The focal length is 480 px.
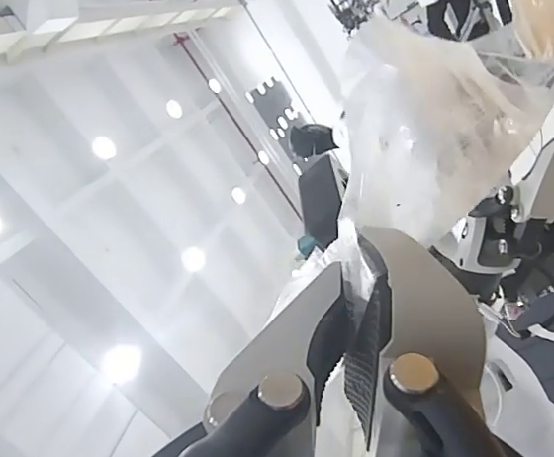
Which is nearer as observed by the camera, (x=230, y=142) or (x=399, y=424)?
(x=399, y=424)

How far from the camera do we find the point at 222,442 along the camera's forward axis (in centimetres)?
7.6

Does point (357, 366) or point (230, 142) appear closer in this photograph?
point (357, 366)

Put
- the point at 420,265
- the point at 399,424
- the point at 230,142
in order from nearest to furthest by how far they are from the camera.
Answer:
the point at 399,424 < the point at 420,265 < the point at 230,142

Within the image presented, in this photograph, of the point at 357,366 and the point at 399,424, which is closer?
the point at 399,424

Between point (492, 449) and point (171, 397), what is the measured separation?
536.3 centimetres

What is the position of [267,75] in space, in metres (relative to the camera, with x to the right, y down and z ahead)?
(-0.144, -2.269, 7.283)

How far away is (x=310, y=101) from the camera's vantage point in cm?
704.1

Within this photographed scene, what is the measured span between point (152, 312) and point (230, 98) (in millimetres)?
3807

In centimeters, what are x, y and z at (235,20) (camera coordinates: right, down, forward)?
(-59.6, -304.0, 726.7)

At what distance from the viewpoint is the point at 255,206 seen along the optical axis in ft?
22.983

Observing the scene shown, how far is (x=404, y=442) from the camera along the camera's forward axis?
0.080 metres

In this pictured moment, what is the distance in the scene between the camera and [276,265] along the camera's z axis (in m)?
6.748

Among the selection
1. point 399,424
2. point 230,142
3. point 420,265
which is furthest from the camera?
point 230,142

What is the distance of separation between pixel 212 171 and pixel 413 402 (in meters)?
6.749

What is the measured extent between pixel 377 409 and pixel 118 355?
204.12 inches

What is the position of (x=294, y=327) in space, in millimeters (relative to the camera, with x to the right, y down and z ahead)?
(3, 21, 103)

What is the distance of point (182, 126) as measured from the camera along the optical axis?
21.999 feet

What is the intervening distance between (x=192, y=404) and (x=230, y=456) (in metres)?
5.314

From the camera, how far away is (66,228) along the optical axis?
4.819 m

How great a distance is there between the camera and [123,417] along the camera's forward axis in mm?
4671

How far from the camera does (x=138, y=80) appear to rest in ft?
21.445

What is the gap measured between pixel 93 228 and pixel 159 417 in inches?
79.63
